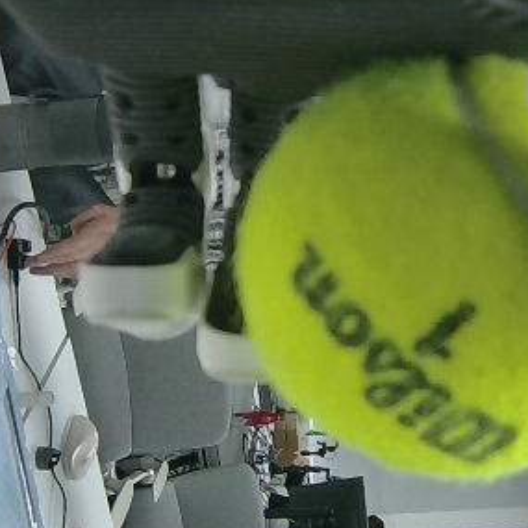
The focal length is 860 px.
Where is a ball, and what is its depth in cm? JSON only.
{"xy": [421, 264], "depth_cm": 9.5}
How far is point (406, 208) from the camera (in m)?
0.095
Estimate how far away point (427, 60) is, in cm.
9.6
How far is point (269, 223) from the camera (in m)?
0.102
